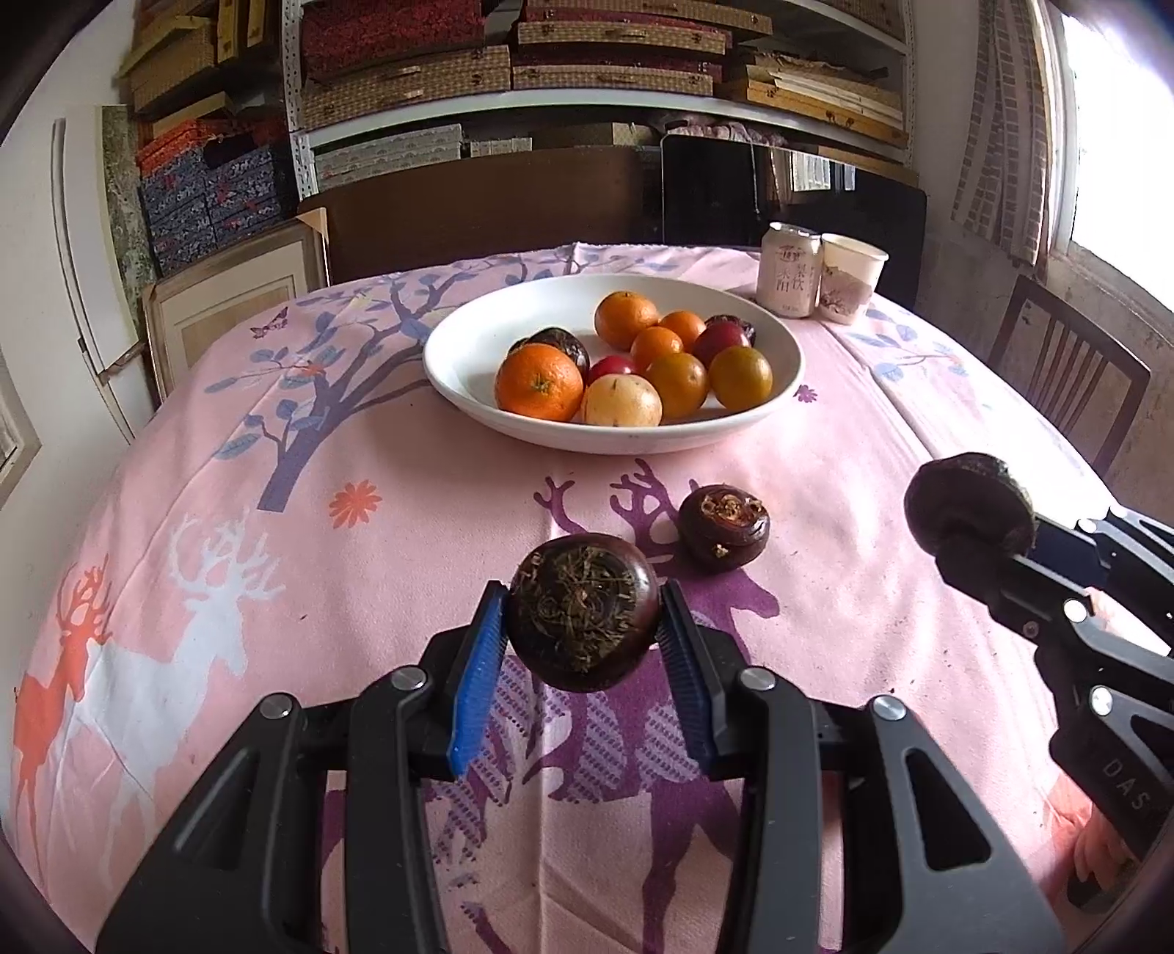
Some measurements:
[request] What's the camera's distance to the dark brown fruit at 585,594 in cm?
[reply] 10.4
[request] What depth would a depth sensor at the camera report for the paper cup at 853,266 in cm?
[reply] 34.3
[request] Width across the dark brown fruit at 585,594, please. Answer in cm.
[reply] 3.8
